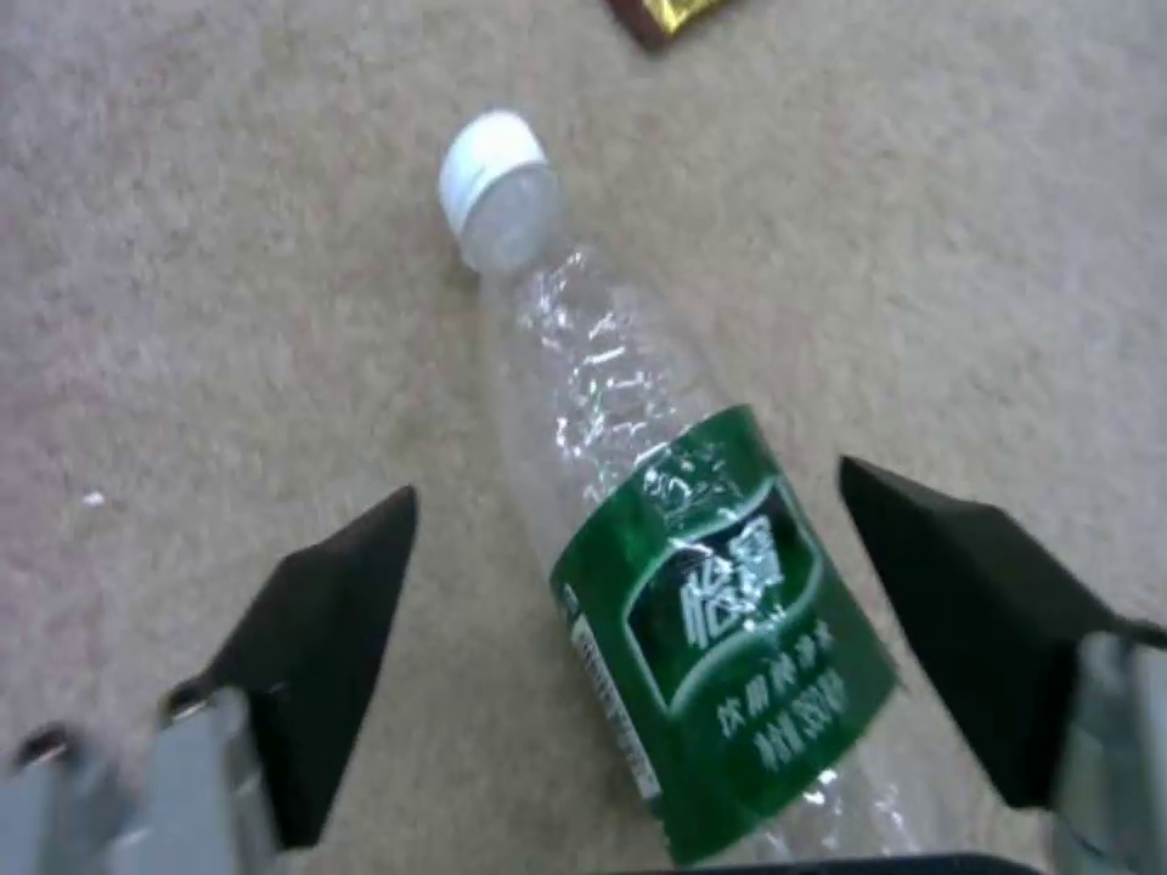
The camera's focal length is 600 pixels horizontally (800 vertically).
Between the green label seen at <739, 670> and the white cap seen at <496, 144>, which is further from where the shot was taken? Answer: the white cap
